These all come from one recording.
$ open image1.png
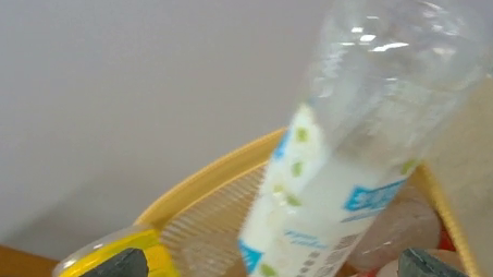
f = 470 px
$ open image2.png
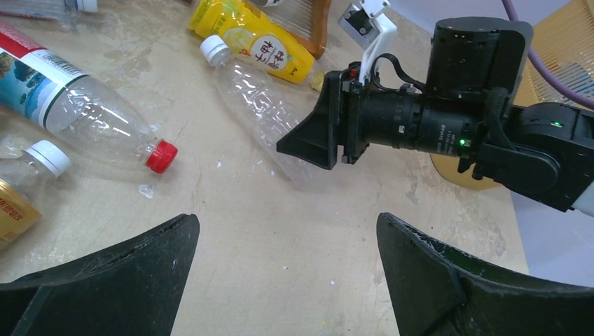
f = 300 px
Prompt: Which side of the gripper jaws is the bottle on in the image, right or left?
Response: Left

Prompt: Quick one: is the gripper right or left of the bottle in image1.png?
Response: Left

